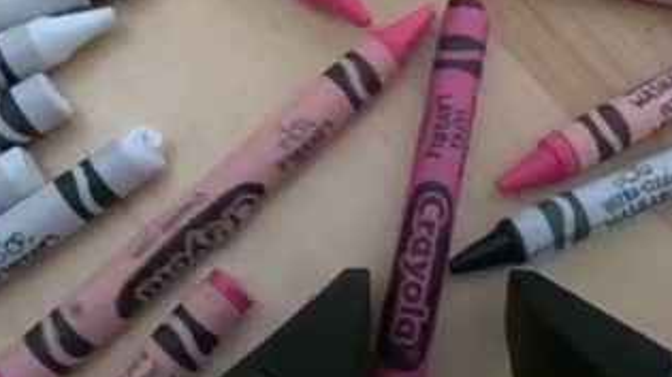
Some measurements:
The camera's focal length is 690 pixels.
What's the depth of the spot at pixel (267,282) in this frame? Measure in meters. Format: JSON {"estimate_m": 0.111}
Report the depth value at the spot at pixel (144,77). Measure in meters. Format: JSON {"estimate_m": 0.119}
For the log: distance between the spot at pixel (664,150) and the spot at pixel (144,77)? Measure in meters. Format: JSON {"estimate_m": 0.089}
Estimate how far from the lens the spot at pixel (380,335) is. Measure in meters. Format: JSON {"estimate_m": 0.107}
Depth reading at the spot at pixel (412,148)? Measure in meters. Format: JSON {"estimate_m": 0.116}
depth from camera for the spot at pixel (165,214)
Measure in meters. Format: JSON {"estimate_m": 0.109}
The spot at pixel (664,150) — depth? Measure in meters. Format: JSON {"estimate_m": 0.113}
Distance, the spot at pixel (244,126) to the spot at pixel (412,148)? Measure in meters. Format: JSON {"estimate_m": 0.028}
